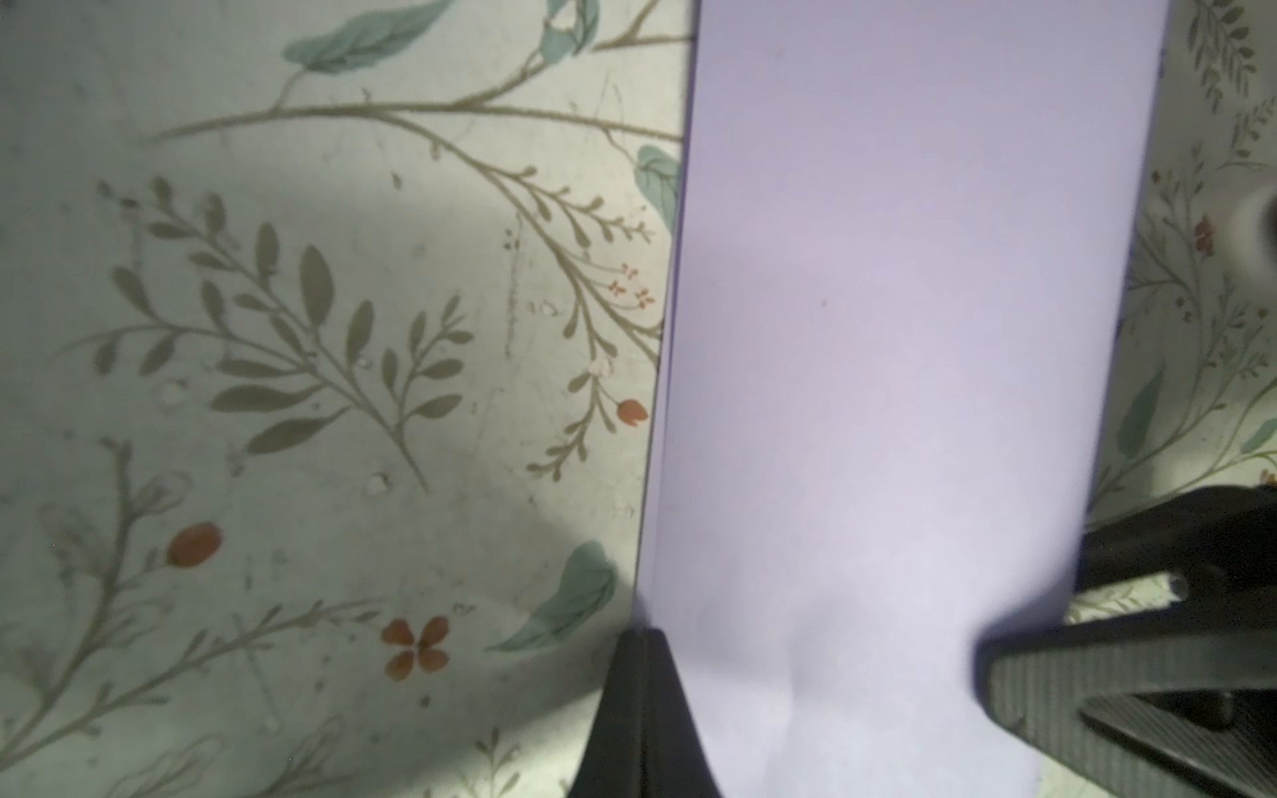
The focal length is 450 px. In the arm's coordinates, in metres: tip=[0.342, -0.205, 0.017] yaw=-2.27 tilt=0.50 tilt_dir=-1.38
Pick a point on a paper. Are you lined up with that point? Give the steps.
Paper: pixel (915, 156)
Spot straight below the gripper: (635, 644)
Gap right in the picture: about 0.056 m
Gap up in the picture: about 0.097 m
Picture right, in the arm's axes = (cos(yaw), sin(yaw)) = (cos(-2.27), sin(-2.27)) = (-0.644, -0.765)
Picture up, in the arm's axes = (-sin(yaw), cos(yaw)) = (0.765, -0.644)
Move = gap right * picture right + gap up * picture up = 0.056 * (-0.644, -0.765) + 0.097 * (0.765, -0.644) = (0.038, -0.105) m
Target = tip + move = (0.342, -0.205) + (0.038, -0.105) = (0.380, -0.310) m
Length of the move = sqrt(0.038^2 + (-0.105)^2) = 0.112 m
Lined up (within 0.02 m)? 0.112 >= 0.02, so no
